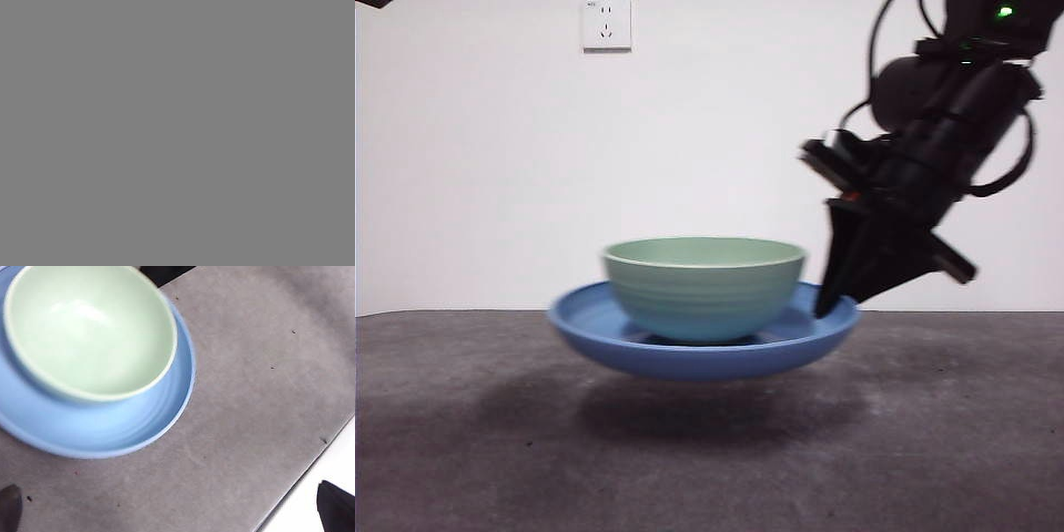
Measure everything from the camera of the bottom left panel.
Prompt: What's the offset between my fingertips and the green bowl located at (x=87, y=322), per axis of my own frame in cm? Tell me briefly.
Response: The move is 8.2 cm left, 0.4 cm up and 28.4 cm forward.

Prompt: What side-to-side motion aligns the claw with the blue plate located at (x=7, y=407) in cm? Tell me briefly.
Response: 13.4 cm left, more or less.

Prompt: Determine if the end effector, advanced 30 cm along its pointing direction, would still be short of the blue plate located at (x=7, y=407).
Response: no

